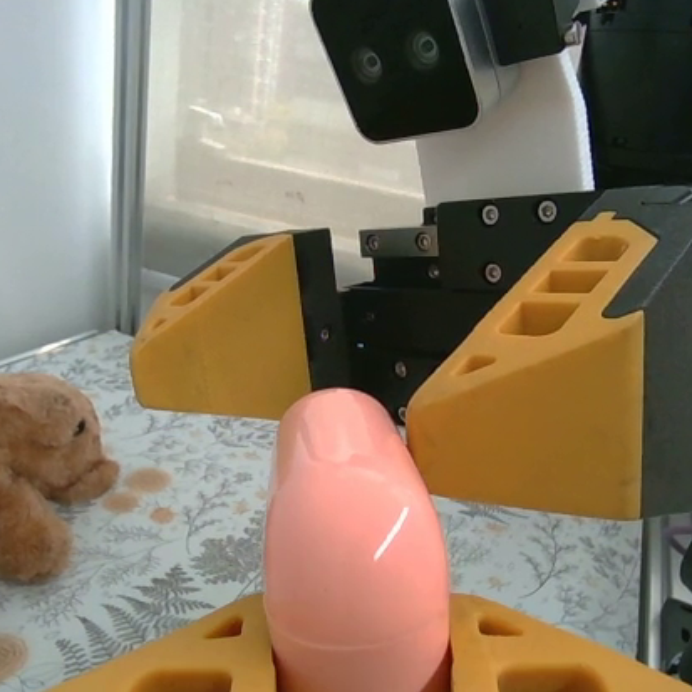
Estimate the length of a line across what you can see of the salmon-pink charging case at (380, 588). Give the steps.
Physical size ≈ 2.0 cm
Edges: (265, 588), (449, 588)
Size in the image = 449 - 265 = 184 px
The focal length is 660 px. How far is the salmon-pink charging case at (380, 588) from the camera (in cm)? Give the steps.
Depth = focal length · physical size / size in the image = 660 · 2.0 / 184 = 7.2 cm
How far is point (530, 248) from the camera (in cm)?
16.6
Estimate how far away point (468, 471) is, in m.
0.103
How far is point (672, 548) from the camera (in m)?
0.623
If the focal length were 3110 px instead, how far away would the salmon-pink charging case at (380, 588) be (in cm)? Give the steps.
Depth = focal length · physical size / size in the image = 3110 · 2.0 / 184 = 33.8 cm
